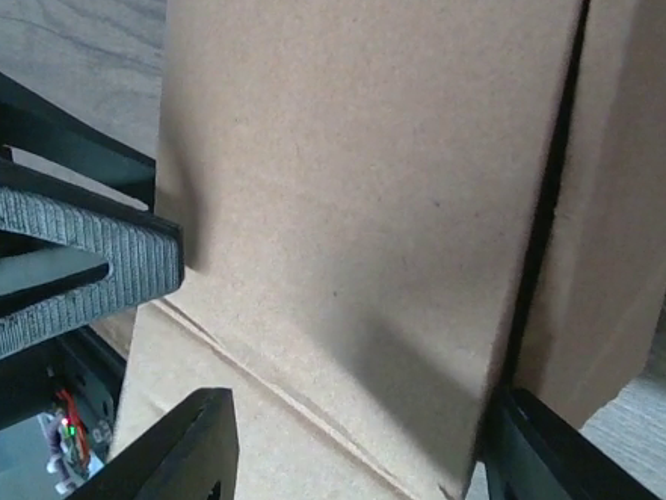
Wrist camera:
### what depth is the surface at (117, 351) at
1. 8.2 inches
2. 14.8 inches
2

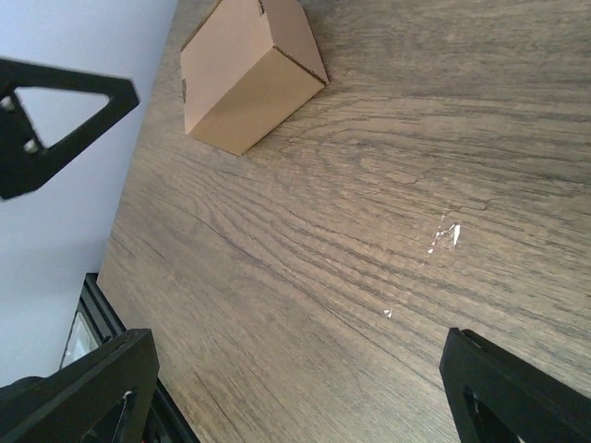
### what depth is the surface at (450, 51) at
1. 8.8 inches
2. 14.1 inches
1

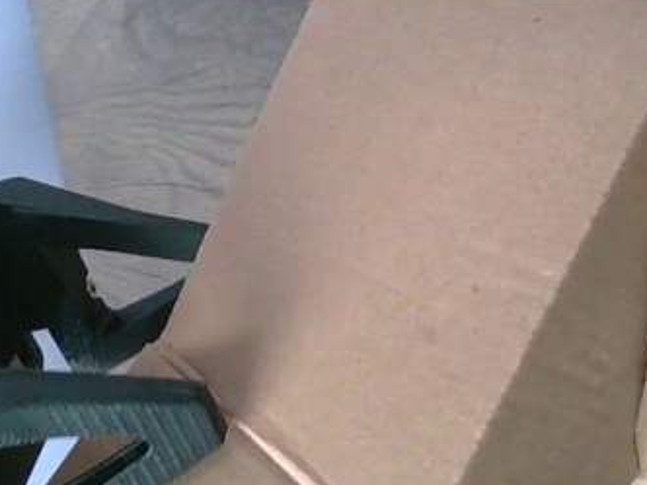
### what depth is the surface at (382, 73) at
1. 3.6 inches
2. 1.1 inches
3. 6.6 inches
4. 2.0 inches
3

